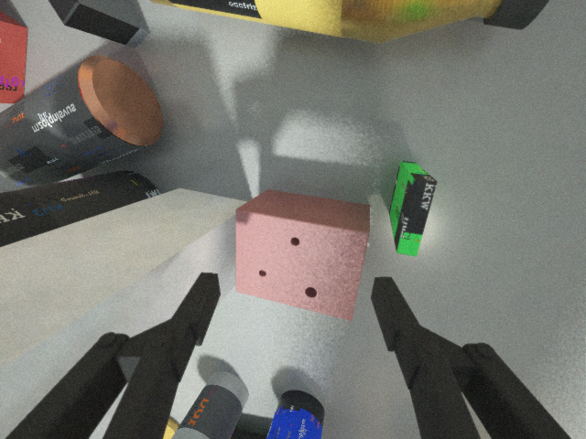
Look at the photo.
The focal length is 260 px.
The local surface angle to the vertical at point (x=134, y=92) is 0°.
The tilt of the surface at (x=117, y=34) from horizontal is 90°.
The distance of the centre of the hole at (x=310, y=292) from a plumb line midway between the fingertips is 2.3 cm.
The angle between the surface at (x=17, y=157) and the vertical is 68°.
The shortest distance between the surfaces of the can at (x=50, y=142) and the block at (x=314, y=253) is 7.7 cm.
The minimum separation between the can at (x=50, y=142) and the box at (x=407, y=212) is 15.3 cm.
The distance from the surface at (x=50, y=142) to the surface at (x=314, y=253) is 16.8 cm.
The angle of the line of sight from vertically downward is 25°.
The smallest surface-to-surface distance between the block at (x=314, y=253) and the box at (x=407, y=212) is 1.2 cm.
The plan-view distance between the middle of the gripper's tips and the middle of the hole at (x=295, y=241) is 1.0 cm.
